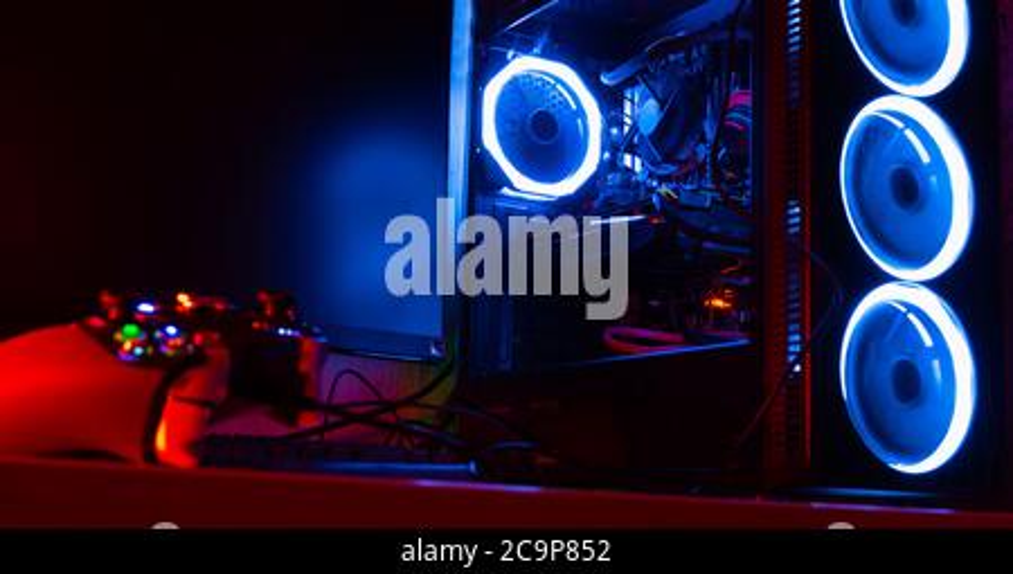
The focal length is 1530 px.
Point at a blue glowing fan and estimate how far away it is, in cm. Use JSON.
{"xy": [908, 379], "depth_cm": 94.5}
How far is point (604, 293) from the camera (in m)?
1.081
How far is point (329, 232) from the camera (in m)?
0.911
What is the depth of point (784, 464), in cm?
87.2
